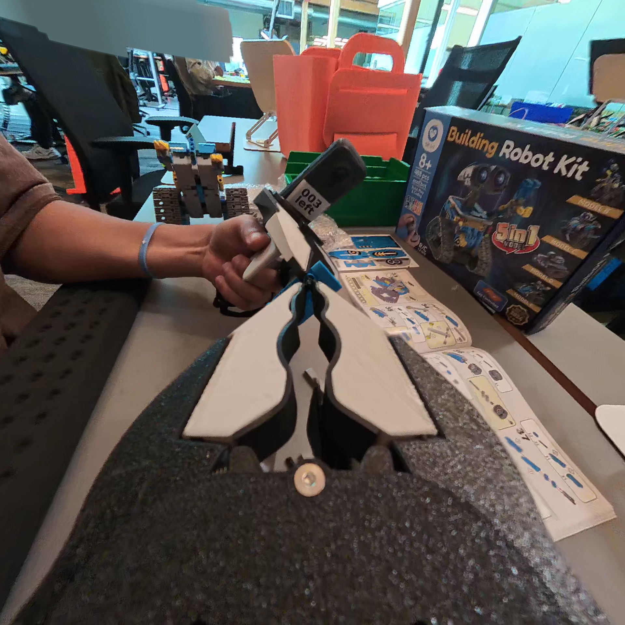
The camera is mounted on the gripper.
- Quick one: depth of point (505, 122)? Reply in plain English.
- The distance between the lens and point (505, 122) is 0.345m.
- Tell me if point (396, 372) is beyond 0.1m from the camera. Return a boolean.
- False
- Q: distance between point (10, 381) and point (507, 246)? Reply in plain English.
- The actual distance between point (10, 381) and point (507, 246) is close to 0.576m.
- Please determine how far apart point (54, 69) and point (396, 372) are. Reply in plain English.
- The segment joining point (54, 69) and point (396, 372) has a length of 1.458m.
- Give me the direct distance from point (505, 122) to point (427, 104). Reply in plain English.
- From point (505, 122) to point (427, 104) it is 1.222m.
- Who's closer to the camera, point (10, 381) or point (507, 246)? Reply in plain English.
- Of point (10, 381) and point (507, 246), the shallower in depth is point (10, 381).
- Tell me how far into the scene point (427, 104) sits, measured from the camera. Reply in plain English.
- From the look of it, point (427, 104) is 1.262m from the camera.
